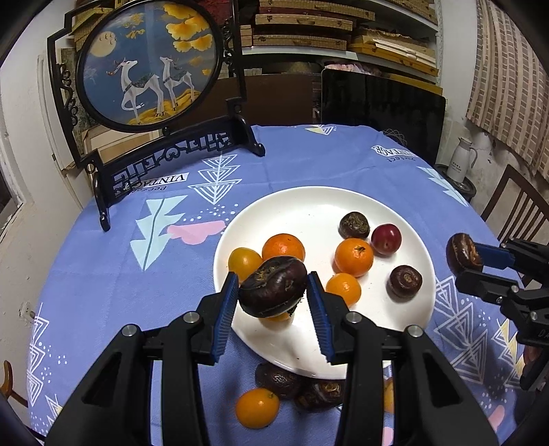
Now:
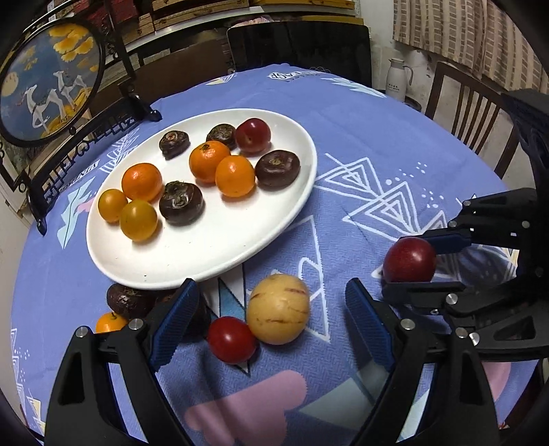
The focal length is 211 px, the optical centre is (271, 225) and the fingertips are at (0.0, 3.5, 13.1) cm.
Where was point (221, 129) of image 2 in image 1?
[359, 219]
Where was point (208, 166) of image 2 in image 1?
[359, 266]
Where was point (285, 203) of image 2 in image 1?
[407, 314]
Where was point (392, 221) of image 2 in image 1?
[458, 334]
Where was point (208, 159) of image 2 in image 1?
[361, 259]
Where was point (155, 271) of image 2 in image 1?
[302, 353]
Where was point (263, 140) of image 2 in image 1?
[395, 248]
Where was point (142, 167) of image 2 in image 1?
[291, 242]
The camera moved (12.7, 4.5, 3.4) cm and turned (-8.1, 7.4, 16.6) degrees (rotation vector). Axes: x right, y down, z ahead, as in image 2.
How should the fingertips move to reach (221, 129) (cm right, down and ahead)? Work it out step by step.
Match in image 1: (359, 219)
Lens distortion: too large to triangulate
Depth by eye ≈ 23.1 cm
Right of the camera ≈ -6.1 cm
Down from the camera ≈ -11.6 cm
From the fingertips = (right, down, depth) - fingertips = (-6.1, -11.6, 23.1) - (0.0, 3.5, 13.1) = (-6.1, -15.1, 10.0) cm
Is that point where the fingertips would close? no
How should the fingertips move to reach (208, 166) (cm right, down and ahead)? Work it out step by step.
Match in image 1: (359, 266)
Lens distortion: too large to triangulate
Depth by eye ≈ 18.5 cm
Right of the camera ≈ -5.9 cm
Down from the camera ≈ -5.5 cm
From the fingertips = (right, down, depth) - fingertips = (-5.9, -5.5, 18.5) - (0.0, 3.5, 13.1) = (-5.9, -9.0, 5.4) cm
Is that point where the fingertips would close? no
